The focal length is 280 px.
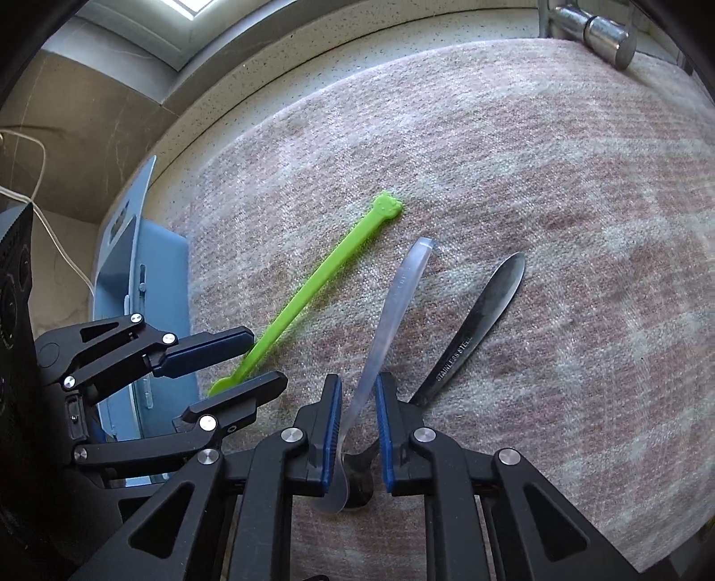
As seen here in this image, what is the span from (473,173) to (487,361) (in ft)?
0.28

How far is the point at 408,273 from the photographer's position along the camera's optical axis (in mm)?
115

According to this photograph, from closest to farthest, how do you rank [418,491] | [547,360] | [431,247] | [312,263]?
[418,491] < [547,360] < [431,247] < [312,263]

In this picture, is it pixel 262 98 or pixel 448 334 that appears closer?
pixel 448 334

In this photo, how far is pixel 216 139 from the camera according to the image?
0.887 ft

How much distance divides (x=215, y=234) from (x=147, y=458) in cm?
15.6

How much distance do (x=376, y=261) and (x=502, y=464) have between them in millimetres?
99

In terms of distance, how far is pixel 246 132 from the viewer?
0.17 metres

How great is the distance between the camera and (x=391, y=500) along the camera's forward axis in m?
0.11

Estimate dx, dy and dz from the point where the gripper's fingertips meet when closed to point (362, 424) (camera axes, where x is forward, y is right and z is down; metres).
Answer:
(-0.009, 0.000, 0.016)

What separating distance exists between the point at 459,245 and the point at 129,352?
162 mm

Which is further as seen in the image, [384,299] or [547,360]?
[384,299]

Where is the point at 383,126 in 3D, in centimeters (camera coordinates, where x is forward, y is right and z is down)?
(13.1, 1.3, -10.4)

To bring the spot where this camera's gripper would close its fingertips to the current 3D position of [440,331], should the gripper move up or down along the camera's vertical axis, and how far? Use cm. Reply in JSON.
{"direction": "up", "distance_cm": 2.8}

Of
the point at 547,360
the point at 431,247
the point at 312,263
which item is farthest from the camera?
the point at 312,263

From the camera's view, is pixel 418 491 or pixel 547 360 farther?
pixel 547 360

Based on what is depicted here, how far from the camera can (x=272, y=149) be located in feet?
0.54

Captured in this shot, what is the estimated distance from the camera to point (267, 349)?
0.14 m

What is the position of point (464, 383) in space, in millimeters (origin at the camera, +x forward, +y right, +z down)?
(107, 44, 31)

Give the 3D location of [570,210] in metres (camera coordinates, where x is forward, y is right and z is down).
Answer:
(0.090, 0.093, -0.044)

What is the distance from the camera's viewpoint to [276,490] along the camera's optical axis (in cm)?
5.5

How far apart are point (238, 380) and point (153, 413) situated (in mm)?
77

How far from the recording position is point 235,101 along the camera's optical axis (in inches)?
10.22

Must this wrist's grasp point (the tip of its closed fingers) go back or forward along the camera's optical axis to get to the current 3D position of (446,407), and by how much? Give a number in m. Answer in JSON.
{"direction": "back", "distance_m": 0.021}

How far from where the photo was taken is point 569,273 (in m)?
0.09

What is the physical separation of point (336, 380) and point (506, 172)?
12.2 cm

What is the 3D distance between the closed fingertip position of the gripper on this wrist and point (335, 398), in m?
0.03
